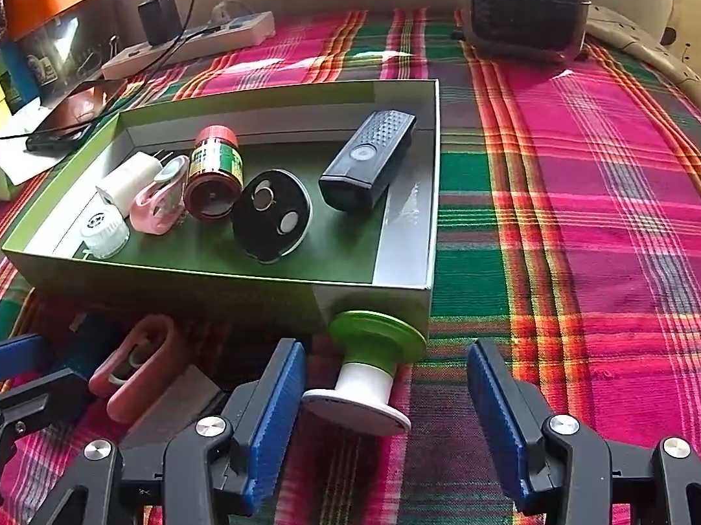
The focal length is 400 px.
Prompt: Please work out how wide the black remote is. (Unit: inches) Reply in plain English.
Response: Just about 1.2 in.

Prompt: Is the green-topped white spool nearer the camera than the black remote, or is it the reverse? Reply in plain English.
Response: The green-topped white spool sits closer.

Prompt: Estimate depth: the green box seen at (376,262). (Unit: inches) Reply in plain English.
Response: It's about 6.8 in away.

